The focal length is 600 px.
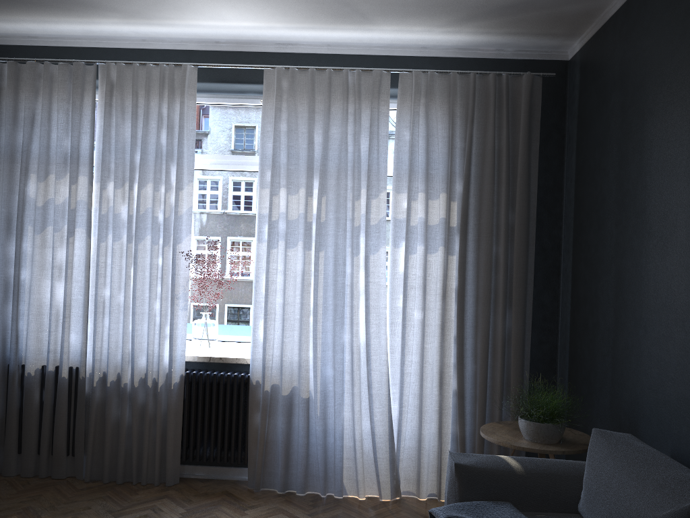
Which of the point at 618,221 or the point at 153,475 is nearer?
the point at 618,221

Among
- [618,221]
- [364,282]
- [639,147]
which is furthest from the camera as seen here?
[364,282]

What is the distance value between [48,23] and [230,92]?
123 cm

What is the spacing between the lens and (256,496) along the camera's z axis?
3804 mm

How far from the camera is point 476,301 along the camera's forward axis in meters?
3.90

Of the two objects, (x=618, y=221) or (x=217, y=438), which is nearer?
(x=618, y=221)

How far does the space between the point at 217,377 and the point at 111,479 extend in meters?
0.96

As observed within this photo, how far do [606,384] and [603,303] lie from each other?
1.45 feet

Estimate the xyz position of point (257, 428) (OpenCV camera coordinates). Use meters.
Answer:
(-0.58, 1.05, 3.93)

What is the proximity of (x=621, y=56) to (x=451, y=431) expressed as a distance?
242 cm

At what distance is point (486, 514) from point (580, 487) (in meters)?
0.48

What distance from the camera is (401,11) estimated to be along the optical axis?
354 cm

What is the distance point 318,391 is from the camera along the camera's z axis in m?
3.86

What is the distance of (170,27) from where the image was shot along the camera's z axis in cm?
390

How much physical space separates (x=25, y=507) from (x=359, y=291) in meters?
2.35

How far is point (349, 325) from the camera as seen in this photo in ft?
12.8

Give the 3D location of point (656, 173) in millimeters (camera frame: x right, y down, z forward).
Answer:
(1449, -444, 2778)

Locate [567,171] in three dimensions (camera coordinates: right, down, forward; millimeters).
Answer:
(1496, -652, 4026)

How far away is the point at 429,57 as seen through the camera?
4.10 meters

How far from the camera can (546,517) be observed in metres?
2.57

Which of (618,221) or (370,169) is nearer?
(618,221)

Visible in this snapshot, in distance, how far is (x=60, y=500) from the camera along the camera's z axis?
3.62 m

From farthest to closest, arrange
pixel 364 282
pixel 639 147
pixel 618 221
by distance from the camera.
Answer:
pixel 364 282
pixel 618 221
pixel 639 147
